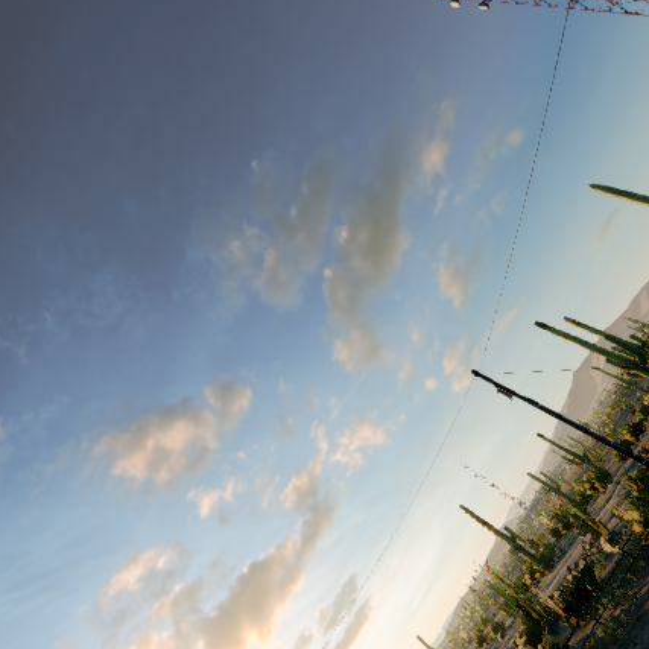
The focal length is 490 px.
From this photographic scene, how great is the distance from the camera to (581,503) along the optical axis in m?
71.1

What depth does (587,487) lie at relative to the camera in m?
64.8

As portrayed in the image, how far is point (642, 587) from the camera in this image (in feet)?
61.7

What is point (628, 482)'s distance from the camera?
22.6 m

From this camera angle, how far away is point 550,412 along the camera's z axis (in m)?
23.5

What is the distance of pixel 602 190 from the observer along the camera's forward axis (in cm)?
2716

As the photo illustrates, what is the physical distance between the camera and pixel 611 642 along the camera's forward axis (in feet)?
56.5

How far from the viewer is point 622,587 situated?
69.3 feet

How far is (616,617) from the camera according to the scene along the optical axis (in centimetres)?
1871
